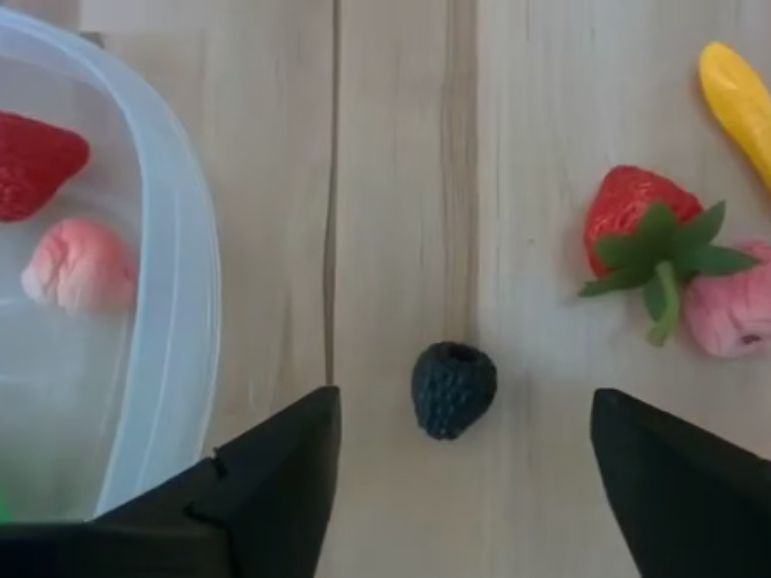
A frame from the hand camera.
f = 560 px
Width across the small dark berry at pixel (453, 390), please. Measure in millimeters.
22mm

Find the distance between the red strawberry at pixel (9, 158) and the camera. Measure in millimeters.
148mm

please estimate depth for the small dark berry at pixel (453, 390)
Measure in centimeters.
14.5cm

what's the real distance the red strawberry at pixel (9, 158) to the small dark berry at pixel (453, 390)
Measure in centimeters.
13.4cm

